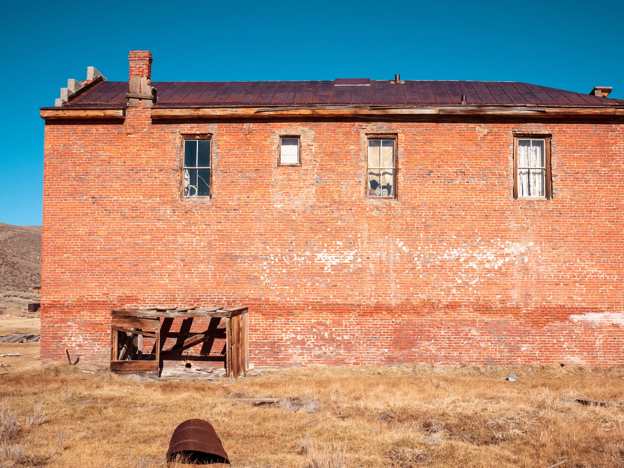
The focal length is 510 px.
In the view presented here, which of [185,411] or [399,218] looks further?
[399,218]

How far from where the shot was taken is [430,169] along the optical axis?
12.6 metres

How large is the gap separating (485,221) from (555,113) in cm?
323

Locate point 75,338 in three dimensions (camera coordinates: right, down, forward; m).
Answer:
(-5.76, 2.56, 12.95)

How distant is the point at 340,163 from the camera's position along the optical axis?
12.9 metres

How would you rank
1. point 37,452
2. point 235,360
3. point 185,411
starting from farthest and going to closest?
1. point 235,360
2. point 185,411
3. point 37,452

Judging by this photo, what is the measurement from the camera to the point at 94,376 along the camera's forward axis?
11.8m

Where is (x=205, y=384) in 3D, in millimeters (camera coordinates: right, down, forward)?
(-2185, 3111, 10648)

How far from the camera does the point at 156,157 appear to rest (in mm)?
13264

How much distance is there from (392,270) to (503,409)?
4.97 meters

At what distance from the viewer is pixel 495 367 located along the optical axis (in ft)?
39.2

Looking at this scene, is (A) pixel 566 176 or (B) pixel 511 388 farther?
(A) pixel 566 176

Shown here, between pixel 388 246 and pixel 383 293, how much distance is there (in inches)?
46.1

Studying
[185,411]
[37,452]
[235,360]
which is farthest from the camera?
[235,360]

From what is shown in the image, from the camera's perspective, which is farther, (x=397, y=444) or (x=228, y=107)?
(x=228, y=107)

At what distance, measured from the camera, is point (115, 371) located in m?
11.5

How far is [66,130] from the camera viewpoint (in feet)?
44.3

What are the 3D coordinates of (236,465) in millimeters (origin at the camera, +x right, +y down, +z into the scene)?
(-838, 2615, 5767)

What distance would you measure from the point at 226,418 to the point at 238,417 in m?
0.18

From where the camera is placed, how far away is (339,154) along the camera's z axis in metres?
12.9

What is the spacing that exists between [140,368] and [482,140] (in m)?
9.70

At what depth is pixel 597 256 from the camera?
1200 cm

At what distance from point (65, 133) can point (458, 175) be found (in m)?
9.98
